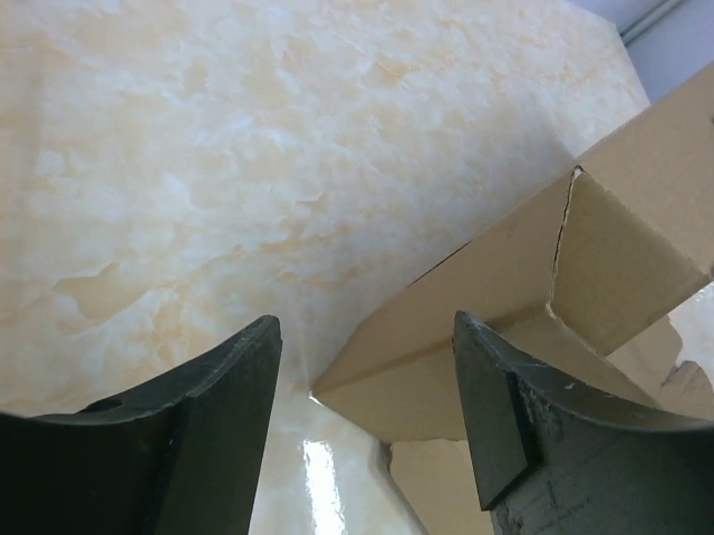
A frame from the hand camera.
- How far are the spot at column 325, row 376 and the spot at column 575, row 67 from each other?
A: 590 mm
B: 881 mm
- A
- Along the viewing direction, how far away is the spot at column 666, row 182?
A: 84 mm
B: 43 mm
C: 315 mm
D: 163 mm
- D
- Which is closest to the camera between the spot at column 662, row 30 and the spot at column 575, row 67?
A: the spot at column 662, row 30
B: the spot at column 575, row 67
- B
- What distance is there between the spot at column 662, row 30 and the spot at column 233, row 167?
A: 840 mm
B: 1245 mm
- A
